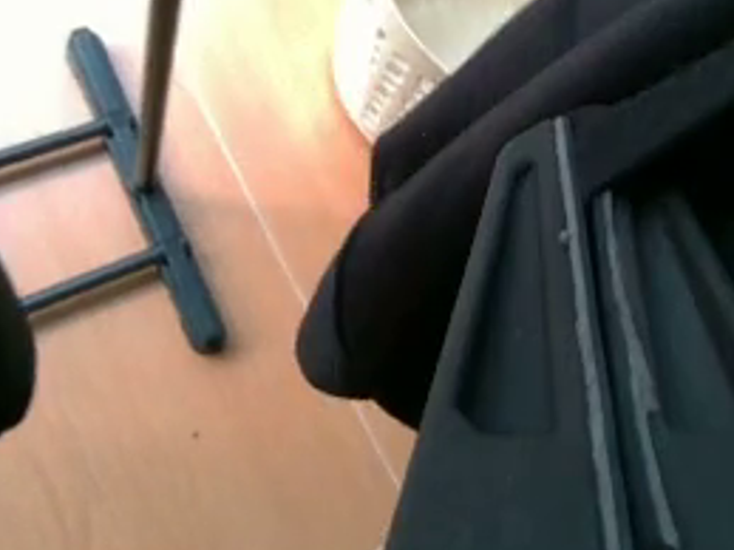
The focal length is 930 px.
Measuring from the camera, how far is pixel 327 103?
4.018 ft

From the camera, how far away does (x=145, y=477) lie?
3.505 ft

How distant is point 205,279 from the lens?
44.61 inches

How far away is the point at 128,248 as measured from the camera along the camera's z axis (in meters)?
1.116

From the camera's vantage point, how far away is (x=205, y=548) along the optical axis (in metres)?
1.063

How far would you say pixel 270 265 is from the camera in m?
1.154

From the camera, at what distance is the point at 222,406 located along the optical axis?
110.3 centimetres

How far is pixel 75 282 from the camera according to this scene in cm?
108.4

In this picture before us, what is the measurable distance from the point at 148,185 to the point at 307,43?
306mm

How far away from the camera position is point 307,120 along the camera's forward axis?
121.3 cm

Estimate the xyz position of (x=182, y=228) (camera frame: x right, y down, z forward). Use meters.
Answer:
(-0.216, -0.059, 1.143)

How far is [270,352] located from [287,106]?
0.322 metres

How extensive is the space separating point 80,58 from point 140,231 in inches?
8.61

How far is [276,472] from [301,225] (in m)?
0.297

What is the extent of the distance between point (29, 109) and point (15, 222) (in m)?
0.139

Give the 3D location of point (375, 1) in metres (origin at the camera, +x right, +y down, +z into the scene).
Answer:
(0.009, -0.274, 0.908)

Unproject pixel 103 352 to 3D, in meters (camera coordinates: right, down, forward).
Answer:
(-0.288, 0.084, 1.089)

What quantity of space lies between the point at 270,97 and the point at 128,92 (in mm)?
172
